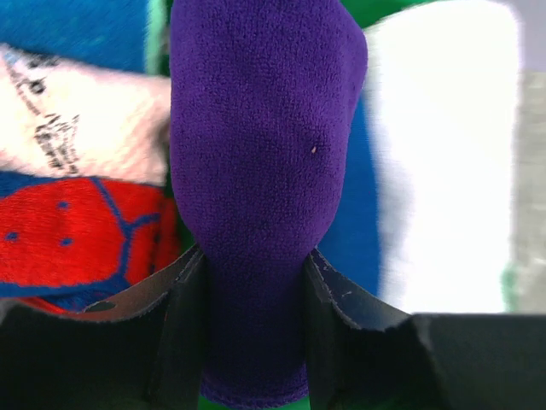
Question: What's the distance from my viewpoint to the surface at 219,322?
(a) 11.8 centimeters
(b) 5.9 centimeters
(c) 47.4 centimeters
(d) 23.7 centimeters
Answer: a

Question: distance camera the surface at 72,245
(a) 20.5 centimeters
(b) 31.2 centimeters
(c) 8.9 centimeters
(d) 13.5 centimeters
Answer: d

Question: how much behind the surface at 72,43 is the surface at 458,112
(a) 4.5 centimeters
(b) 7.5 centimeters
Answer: a

